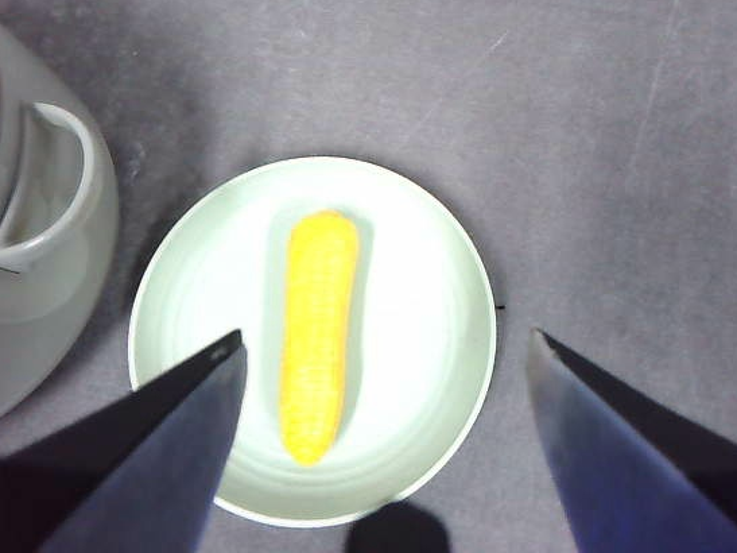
**Does reaching the corn at x=325, y=243 mean moving the hand left or right?**
left

**Checking alignment with the plate at x=423, y=324: does the arm go left or right?**
right

**Please report the distance between the lens and the plate at x=423, y=324. Measure in centimeters. Leave out the unit.**
35.4

